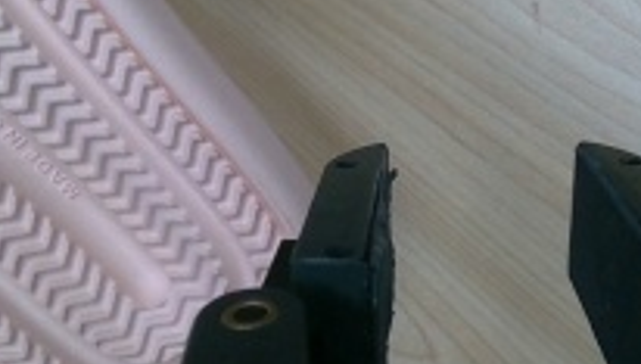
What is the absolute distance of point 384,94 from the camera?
0.682ft

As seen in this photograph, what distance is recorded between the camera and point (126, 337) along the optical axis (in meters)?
0.176

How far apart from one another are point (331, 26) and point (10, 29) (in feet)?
0.300

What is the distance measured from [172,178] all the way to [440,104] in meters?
0.084

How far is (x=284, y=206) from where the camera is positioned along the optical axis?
16.3 cm

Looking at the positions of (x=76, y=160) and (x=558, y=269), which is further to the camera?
(x=558, y=269)

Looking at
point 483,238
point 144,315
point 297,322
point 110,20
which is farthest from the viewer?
point 483,238

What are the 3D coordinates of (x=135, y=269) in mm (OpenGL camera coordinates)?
(-44, -21, -176)

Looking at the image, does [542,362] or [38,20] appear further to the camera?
[542,362]

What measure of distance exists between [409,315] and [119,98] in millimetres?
100

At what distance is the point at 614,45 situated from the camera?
196 mm

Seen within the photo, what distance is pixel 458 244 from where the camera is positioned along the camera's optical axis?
199 millimetres

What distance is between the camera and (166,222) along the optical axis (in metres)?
0.169

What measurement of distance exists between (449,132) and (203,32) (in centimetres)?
8.5

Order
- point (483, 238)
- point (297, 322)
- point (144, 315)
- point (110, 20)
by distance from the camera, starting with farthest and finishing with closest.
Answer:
point (483, 238)
point (144, 315)
point (110, 20)
point (297, 322)

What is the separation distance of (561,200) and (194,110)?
108 millimetres

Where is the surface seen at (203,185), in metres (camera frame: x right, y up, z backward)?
(-0.026, -0.001, -0.163)

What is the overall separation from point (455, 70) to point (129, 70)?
9.6 cm

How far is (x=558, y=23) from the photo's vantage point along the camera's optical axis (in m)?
0.200

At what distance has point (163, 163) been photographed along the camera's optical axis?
163mm

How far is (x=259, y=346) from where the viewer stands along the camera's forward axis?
6.8 centimetres

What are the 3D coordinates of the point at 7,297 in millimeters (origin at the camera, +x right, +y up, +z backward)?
(-71, -26, -171)

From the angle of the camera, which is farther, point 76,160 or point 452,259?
point 452,259
